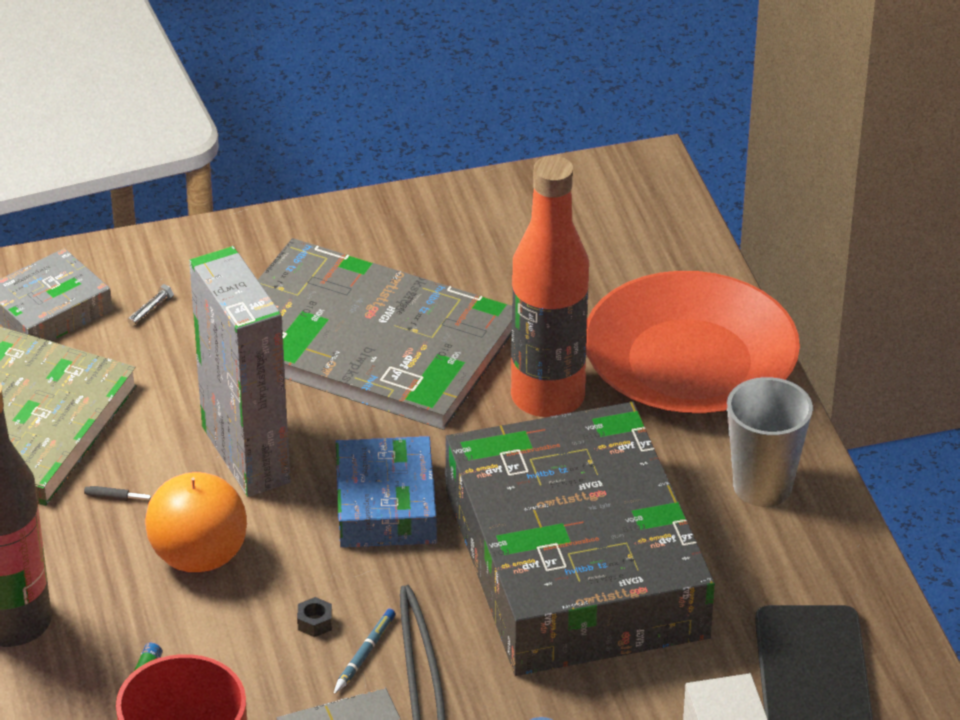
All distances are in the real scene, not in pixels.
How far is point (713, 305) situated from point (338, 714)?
724 mm

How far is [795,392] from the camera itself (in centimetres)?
242.1

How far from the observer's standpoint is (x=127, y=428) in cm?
250.9

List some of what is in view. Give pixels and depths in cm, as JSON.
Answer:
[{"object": "plug", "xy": [113, 493], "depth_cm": 244.1}, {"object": "book", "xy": [382, 333], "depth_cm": 257.1}]

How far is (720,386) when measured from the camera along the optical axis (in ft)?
8.342

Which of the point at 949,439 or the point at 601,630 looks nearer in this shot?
the point at 601,630

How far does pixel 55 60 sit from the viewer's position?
3.584 metres

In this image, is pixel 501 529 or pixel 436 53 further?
pixel 436 53

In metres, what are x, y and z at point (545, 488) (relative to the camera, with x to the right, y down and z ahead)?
(0.050, 0.097, 2.371)

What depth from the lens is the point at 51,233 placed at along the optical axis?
4.077m

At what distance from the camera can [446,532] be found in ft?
7.943

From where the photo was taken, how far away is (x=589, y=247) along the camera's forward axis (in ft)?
8.799

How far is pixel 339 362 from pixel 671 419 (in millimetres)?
273

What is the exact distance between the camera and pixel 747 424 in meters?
2.445

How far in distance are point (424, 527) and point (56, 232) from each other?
1.780 metres

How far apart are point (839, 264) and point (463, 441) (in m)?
1.269

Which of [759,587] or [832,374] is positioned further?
[832,374]

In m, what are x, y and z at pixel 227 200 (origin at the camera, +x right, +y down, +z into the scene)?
(-0.333, -0.210, 4.130)
